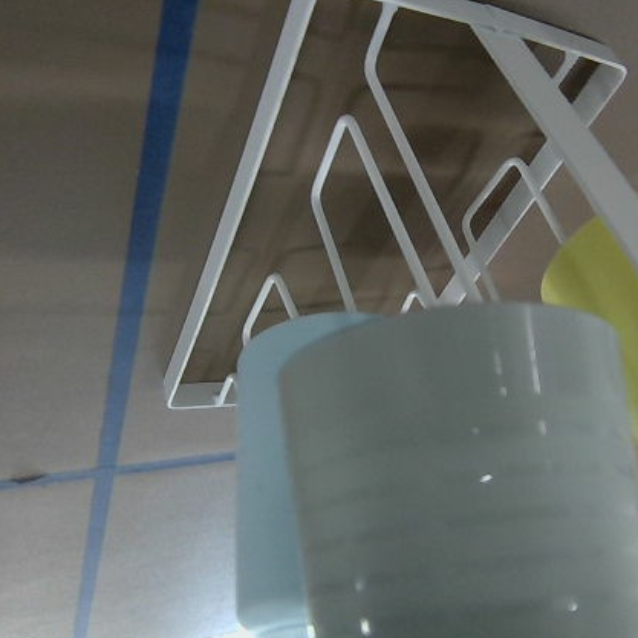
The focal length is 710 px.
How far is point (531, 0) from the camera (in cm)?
24.8
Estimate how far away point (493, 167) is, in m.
0.306
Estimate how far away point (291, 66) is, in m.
0.221
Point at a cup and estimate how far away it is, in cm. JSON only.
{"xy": [461, 442], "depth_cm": 10.4}
